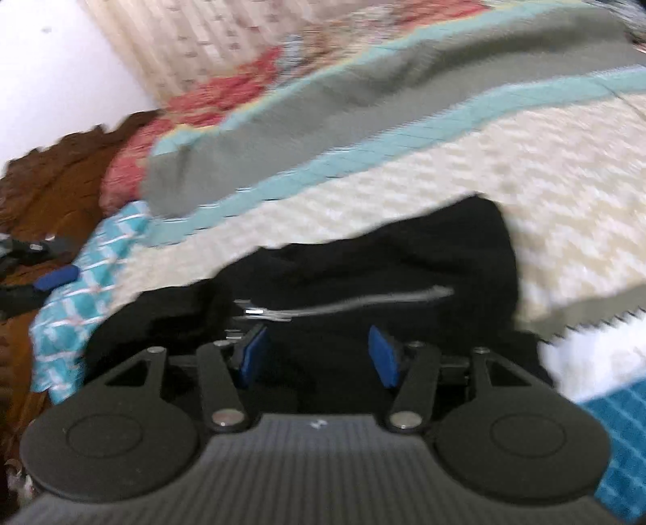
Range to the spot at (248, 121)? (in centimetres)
I'd estimate 68.1 cm.

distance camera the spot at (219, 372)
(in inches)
It's about 2.9 in away.

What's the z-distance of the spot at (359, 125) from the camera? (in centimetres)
Around 49.8 cm.

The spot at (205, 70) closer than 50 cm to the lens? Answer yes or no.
No

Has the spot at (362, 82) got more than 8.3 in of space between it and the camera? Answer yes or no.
Yes

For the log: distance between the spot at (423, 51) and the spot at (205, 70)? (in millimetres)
Somewhere around 1178 mm.

